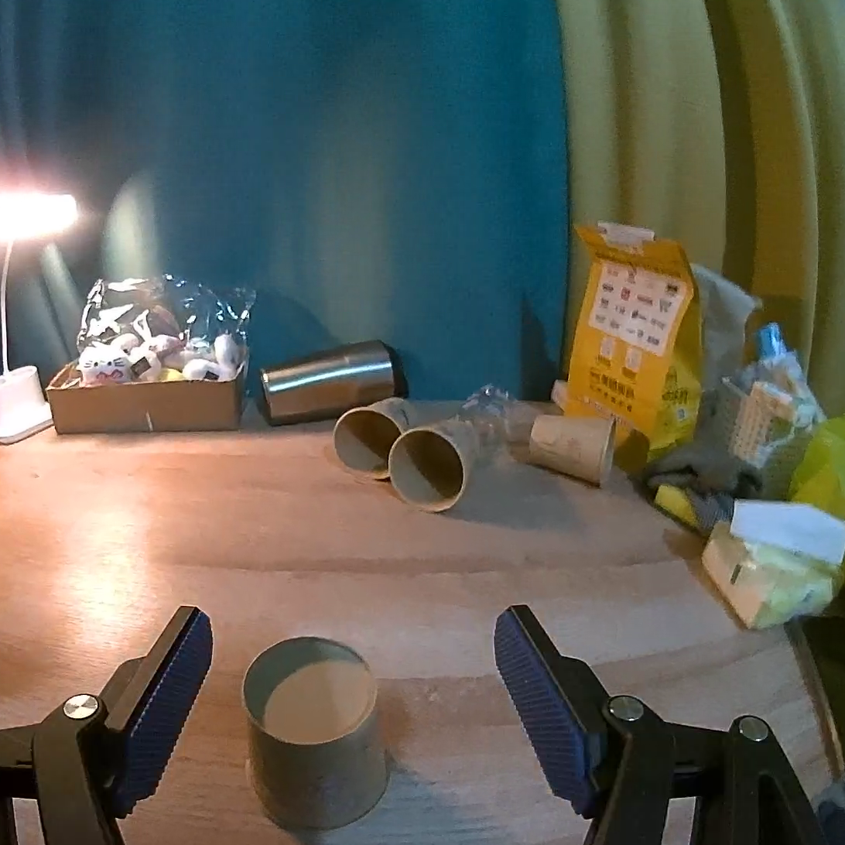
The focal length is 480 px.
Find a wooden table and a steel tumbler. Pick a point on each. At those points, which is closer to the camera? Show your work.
Wooden table: at (205, 543), depth: about 37.7 cm
Steel tumbler: at (328, 378), depth: about 54.9 cm
Compare the depths: 37.7 < 54.9
Closer: wooden table
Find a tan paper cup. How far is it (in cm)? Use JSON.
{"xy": [314, 740], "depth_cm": 15.5}
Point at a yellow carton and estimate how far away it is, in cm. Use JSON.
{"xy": [640, 340], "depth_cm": 42.0}
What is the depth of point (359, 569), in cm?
35.6
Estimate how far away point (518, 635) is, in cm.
10.4
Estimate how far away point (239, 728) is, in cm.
23.8
